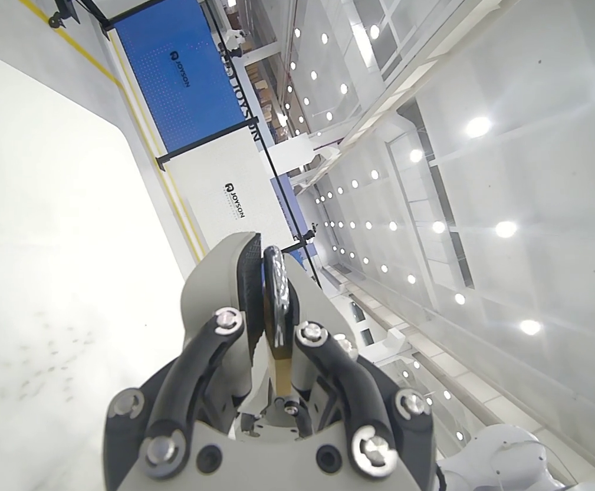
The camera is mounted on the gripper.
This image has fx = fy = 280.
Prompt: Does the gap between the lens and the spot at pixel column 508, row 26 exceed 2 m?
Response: yep

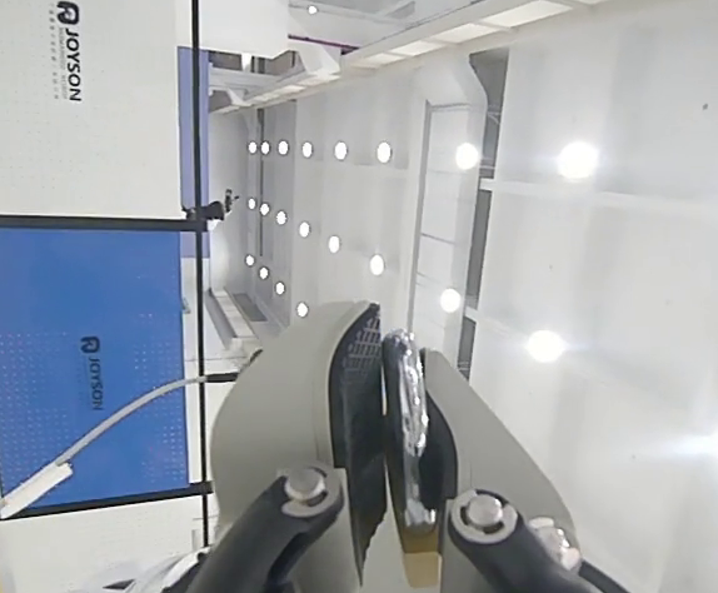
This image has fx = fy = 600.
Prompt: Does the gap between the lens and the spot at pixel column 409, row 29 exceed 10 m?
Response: nope

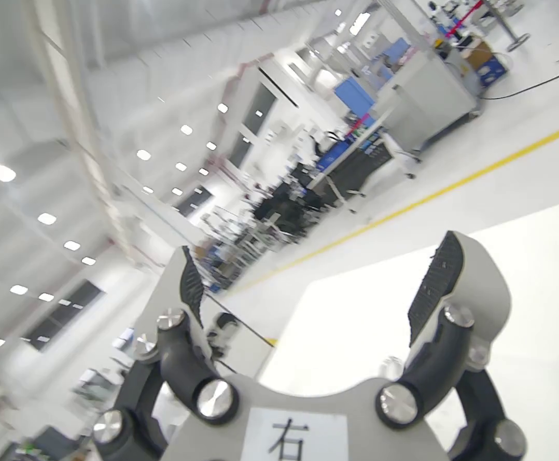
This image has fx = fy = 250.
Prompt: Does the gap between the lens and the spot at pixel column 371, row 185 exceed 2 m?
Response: yep

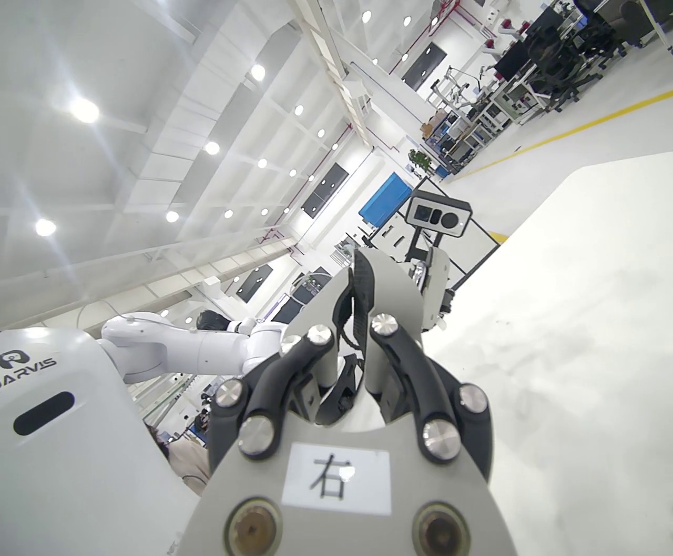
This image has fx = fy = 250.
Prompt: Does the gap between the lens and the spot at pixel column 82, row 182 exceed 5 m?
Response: nope

